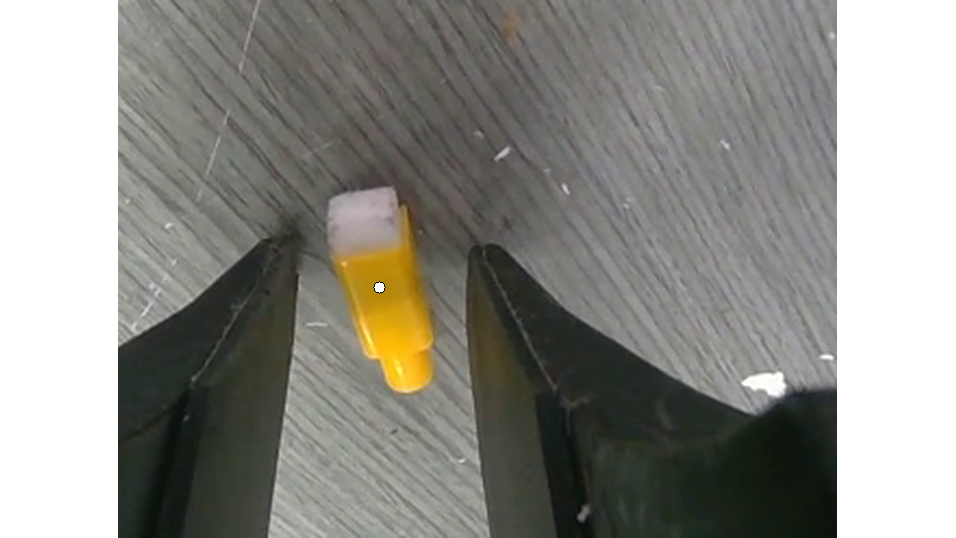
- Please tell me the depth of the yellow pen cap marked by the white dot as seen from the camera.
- About 14.0 centimetres.
